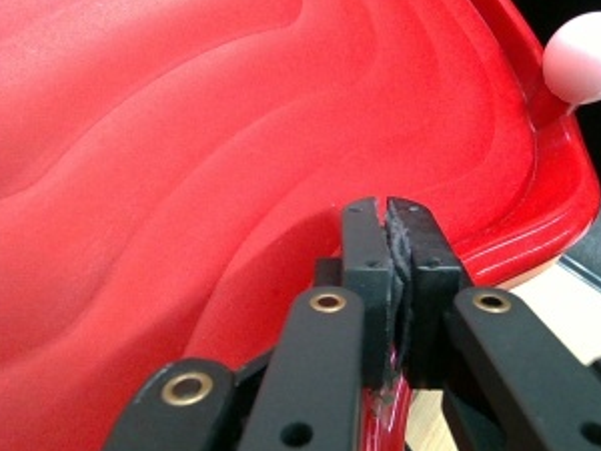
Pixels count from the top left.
depth from camera for point column 325, row 401
Report lengths in cm. Reply in plain English.
Answer:
The z-distance from the camera to point column 325, row 401 is 5.4 centimeters.
Tell me the distance from the viewpoint to point column 517, row 343. Report lengths in cm. Reply in plain English.
Answer:
From the viewpoint of this photo, point column 517, row 343 is 6.1 centimeters away.
I want to know how far point column 279, row 433 is from the camera. Report lengths in cm. Reply in plain English.
Answer:
In camera coordinates, point column 279, row 433 has a depth of 5.0 centimeters.
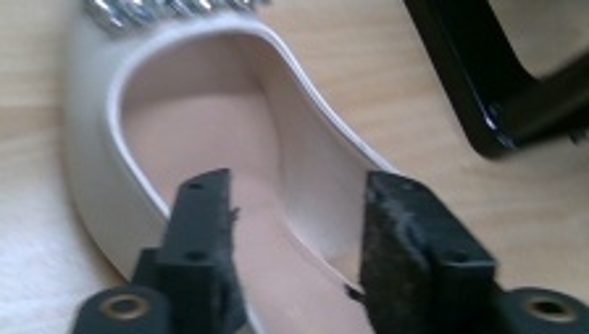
depth from camera for point column 516, row 11
Report lengths in cm. Reply in plain English.
Answer:
The z-distance from the camera to point column 516, row 11 is 31.6 centimeters.
Tell me the distance from the viewpoint to the cream slingback shoe at column 211, row 143. Report lengths in cm. Reply in plain English.
Answer:
From the viewpoint of this photo, the cream slingback shoe at column 211, row 143 is 19.7 centimeters away.
I want to know how far point column 88, row 80 is from the camera. Report lengths in cm. Reply in plain English.
Answer:
In camera coordinates, point column 88, row 80 has a depth of 16.0 centimeters.
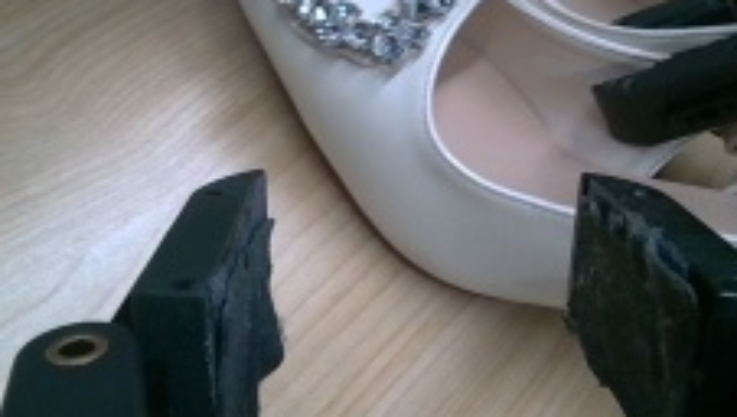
depth from camera for point column 37, row 402
Report lengths in cm. Reply in plain English.
Answer:
The z-distance from the camera to point column 37, row 402 is 6.3 centimeters.
Tell me the distance from the viewpoint to point column 562, row 242. Report lengths in cm. Reply in plain English.
Answer:
From the viewpoint of this photo, point column 562, row 242 is 17.2 centimeters away.
I want to know how far point column 76, row 70 is from the camera. Report lengths in cm. Reply in plain English.
Answer:
In camera coordinates, point column 76, row 70 has a depth of 18.5 centimeters.
